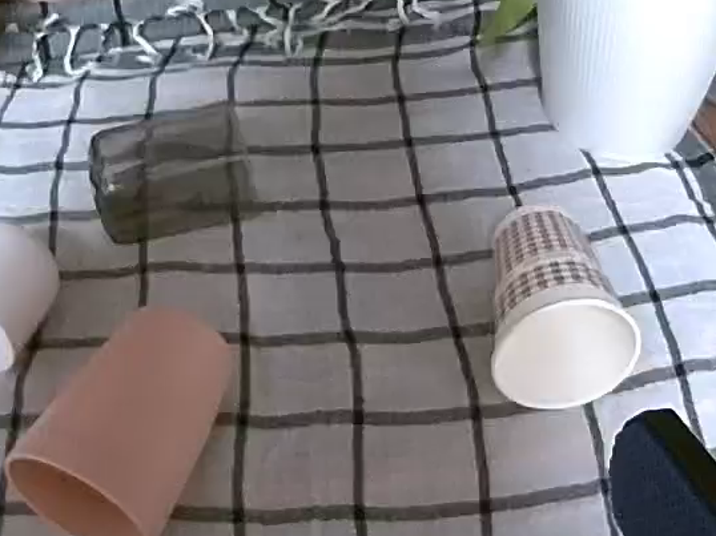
Is a rightward sweep from the image centre the one that risks meeting the pink cup @ x=101, y=466?

no

If the patterned paper cup @ x=567, y=346's image x-coordinate (increasing rightward) were mistakenly reported using the pink cup @ x=101, y=466's, would the value be too large or too small?

too small

